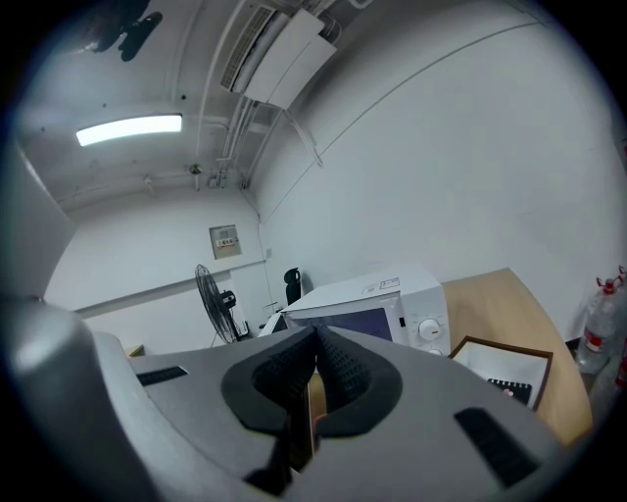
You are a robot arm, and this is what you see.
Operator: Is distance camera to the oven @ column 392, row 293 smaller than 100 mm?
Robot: no
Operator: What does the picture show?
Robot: A fisheye view past a gripper shows a white-walled room with a microwave and a tray on a wooden surface, a black fan, and plastic bottles at the right.
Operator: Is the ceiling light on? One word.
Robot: Yes
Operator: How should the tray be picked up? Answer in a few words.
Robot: By its rim, keeping it level.
